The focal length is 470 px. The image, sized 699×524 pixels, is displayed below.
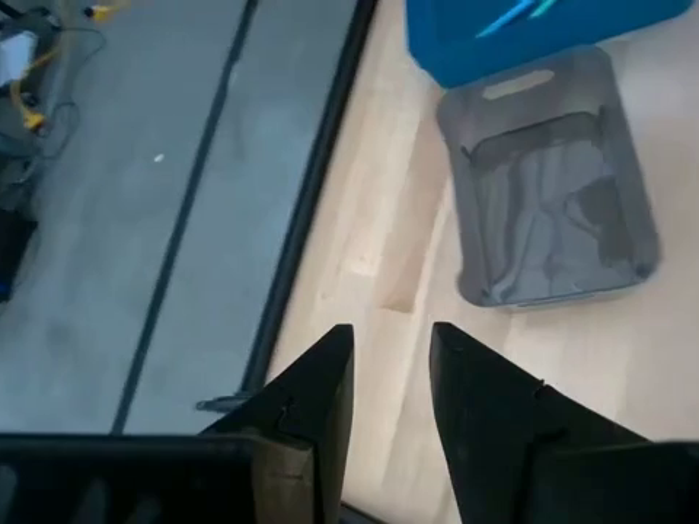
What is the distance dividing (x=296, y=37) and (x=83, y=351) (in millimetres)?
1680

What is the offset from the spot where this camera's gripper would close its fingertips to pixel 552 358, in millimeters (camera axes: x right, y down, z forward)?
(162, 62, 288)

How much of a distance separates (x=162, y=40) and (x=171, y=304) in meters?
1.444

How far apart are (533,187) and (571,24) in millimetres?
148

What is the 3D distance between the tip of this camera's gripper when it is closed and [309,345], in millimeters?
416

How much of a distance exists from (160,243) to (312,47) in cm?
104.3

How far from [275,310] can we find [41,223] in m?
2.615

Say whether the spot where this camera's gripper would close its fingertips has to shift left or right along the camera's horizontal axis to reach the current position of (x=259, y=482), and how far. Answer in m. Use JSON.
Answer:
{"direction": "left", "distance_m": 0.017}

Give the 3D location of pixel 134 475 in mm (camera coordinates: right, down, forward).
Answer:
(-16, 16, 34)

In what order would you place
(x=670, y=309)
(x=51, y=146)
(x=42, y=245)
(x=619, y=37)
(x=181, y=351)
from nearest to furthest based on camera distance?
(x=670, y=309) < (x=619, y=37) < (x=181, y=351) < (x=42, y=245) < (x=51, y=146)

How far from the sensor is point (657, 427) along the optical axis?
0.351m

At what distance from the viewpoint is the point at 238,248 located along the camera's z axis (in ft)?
5.974

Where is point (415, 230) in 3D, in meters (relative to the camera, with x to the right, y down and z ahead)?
(0.068, -0.032, 0.487)

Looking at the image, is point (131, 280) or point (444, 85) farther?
point (131, 280)

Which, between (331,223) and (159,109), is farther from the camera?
(159,109)

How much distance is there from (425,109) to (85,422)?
211.9 cm

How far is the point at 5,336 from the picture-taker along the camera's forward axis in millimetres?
2482

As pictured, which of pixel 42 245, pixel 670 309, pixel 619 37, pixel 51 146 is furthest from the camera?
pixel 51 146

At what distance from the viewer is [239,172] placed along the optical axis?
191.8cm

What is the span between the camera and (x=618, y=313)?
15.02 inches

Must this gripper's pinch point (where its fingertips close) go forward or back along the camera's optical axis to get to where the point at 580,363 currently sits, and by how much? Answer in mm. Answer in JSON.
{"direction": "forward", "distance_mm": 276}

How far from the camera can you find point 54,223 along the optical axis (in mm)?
2516

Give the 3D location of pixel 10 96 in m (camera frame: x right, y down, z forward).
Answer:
(-2.190, -1.068, 3.031)

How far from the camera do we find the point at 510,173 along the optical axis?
0.453m

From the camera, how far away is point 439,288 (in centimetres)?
46.1

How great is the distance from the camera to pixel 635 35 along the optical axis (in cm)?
42.6

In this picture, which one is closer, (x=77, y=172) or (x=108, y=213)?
(x=108, y=213)
